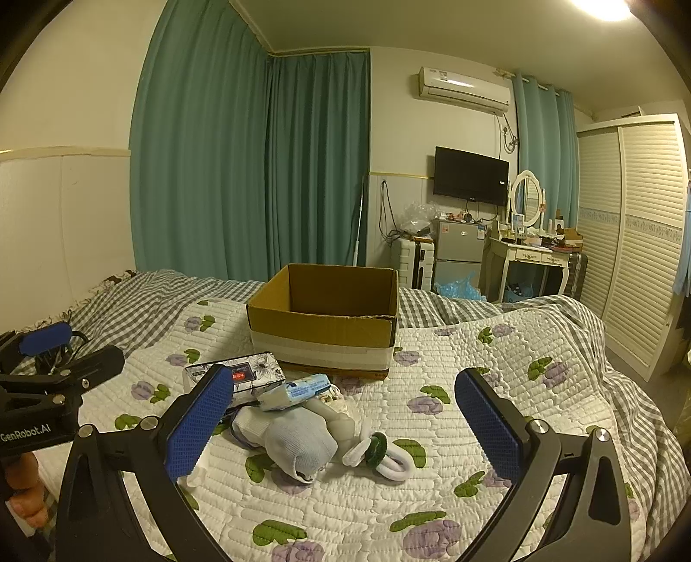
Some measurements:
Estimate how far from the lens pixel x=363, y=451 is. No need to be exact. 0.23 m
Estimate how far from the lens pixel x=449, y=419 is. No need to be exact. 0.30 m
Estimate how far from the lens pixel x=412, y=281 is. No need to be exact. 1.93 m
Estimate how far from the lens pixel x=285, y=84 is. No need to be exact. 1.88 m
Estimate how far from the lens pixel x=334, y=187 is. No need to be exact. 2.21 m
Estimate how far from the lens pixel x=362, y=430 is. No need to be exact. 0.26 m
